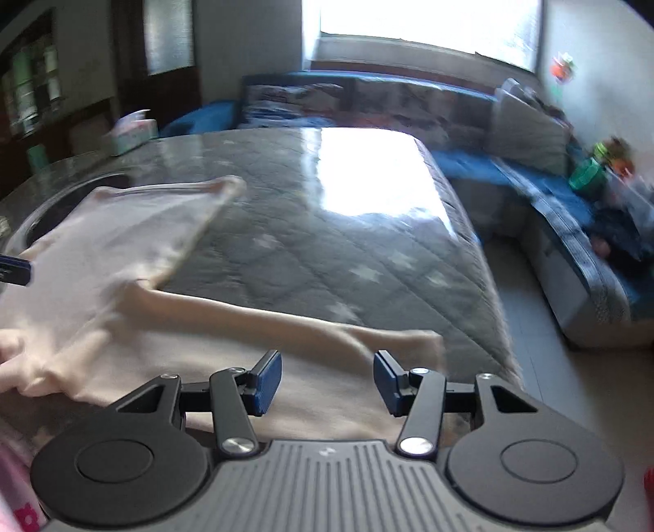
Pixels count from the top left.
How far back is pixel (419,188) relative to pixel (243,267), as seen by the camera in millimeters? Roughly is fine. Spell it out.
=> One hundred twenty-eight millimetres.
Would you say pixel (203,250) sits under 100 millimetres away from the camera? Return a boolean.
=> False
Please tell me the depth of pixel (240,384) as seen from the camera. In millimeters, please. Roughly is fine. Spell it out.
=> Ninety-three millimetres.
